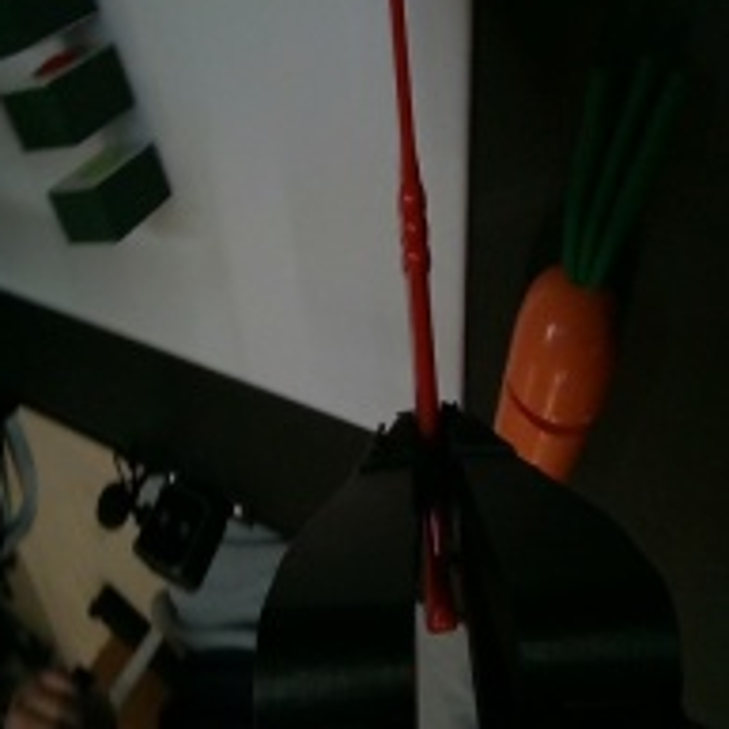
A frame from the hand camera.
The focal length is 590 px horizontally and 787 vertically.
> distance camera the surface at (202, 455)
397 millimetres
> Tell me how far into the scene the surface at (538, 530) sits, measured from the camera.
86 millimetres
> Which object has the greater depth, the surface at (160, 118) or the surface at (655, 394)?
The surface at (160, 118)
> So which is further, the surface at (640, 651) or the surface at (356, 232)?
The surface at (356, 232)
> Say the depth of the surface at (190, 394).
368 millimetres
